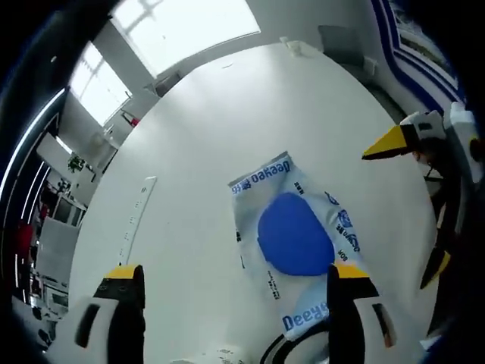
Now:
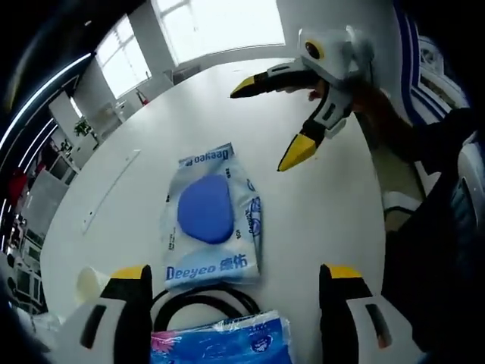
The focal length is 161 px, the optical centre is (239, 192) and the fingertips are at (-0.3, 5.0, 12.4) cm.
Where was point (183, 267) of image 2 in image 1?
[300, 310]
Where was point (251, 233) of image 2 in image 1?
[356, 251]
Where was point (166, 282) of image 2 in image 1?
[288, 333]
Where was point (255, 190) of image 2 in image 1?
[337, 203]
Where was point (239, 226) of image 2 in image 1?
[338, 247]
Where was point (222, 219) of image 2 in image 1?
[321, 244]
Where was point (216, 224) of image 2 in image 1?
[318, 253]
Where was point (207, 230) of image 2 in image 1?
[311, 263]
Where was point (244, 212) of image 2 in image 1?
[336, 230]
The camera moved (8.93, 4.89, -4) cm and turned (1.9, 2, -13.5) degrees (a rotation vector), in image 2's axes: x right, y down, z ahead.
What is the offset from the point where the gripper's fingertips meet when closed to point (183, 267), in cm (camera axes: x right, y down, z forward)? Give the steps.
Match in image 1: (300, 310)
Lens distortion: too large to triangulate
Depth by eye ≈ 15.7 cm
Right of the camera ≈ -6.2 cm
Down from the camera ≈ 8.3 cm
Offset = (right, down, depth) - fingertips = (-6.2, 8.3, 15.7) - (-0.3, 5.0, 12.4) = (-5.9, 3.3, 3.3) cm
If I closed now, would that point be between the fingertips? no
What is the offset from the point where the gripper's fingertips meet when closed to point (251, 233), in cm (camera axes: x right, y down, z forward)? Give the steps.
Match in image 1: (356, 251)
Lens distortion: too large to triangulate
Depth by eye ≈ 17.3 cm
Right of the camera = (x - centre x) · depth / focal length = (251 - 239) · 17.3 / 161 = 1.3 cm
Down from the camera = (y - centre y) · depth / focal length = (233 - 192) · 17.3 / 161 = 4.4 cm
Offset = (right, down, depth) - fingertips = (1.3, 4.4, 17.3) - (-0.3, 5.0, 12.4) = (1.6, -0.6, 4.9) cm
If I closed now, would that point be between the fingertips? no
